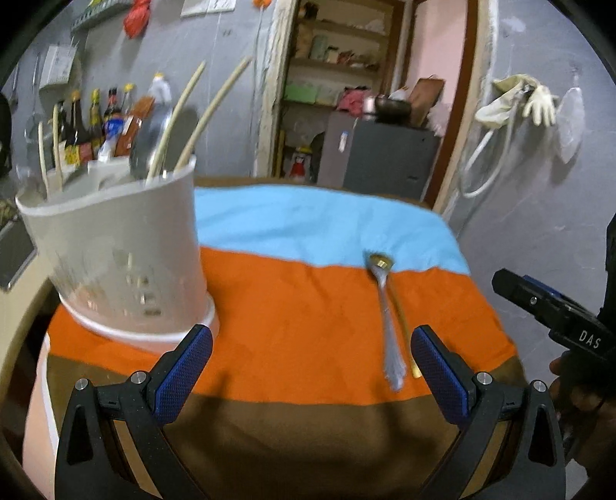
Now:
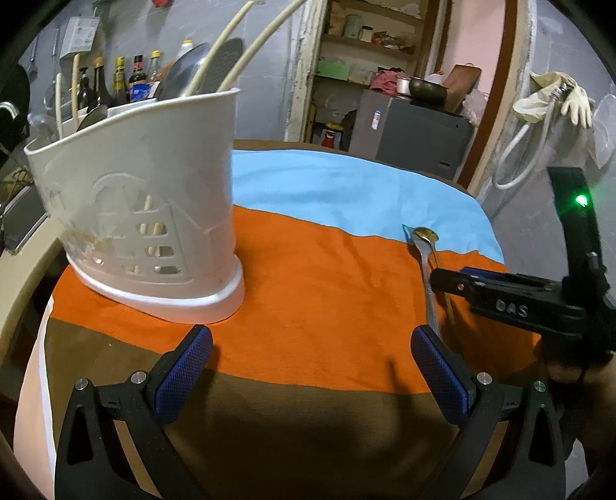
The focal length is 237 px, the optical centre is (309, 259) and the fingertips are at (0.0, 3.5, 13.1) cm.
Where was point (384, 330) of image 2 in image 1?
[345, 351]
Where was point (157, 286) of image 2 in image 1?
[143, 325]
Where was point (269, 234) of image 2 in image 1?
[236, 272]
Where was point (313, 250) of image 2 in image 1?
[277, 283]
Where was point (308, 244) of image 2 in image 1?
[273, 278]
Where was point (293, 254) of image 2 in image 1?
[259, 289]
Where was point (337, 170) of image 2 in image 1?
[298, 204]
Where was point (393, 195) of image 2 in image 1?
[352, 223]
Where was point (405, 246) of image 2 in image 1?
[364, 272]
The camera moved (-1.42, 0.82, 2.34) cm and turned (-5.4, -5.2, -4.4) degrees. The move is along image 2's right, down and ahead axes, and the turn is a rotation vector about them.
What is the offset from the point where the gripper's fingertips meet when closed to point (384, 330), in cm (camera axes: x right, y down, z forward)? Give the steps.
Match in image 1: (345, 351)
Lens distortion: too large to triangulate
Depth ≈ 15.5 cm
Right of the camera ≈ 5.2 cm
Down from the camera ≈ 5.0 cm
Offset = (right, down, depth) − fingertips = (5.2, 5.0, 15.5) − (0.0, 3.5, 13.1) = (5.2, 1.5, 2.4) cm
Between the fingers? no
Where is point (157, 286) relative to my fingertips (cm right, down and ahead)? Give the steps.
Match in image 1: (143, 325)
Lens distortion: too large to triangulate
Depth ≈ 11.6 cm
Right of the camera ≈ -8.8 cm
Down from the camera ≈ 1.6 cm
Offset = (right, down, depth) − fingertips = (-8.8, 1.6, 11.6) − (0.0, 3.5, 13.1) = (-8.8, -1.9, -1.5) cm
Between the fingers? no
